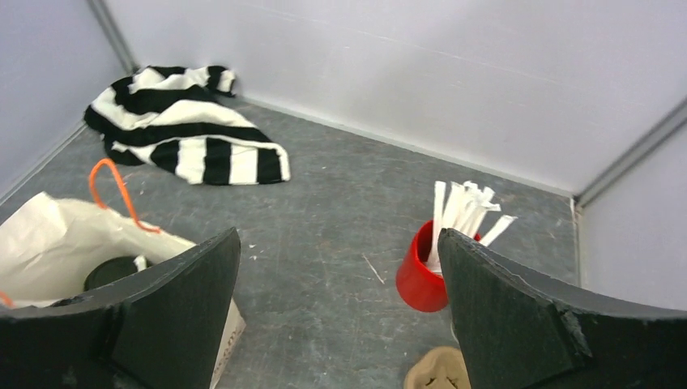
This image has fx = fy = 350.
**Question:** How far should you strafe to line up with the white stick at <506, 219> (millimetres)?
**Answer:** 231 millimetres to the right

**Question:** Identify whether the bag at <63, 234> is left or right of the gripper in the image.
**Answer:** Left

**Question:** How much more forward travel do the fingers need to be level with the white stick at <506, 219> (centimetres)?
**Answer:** 20.1 centimetres

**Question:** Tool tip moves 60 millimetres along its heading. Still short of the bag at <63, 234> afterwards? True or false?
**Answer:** True

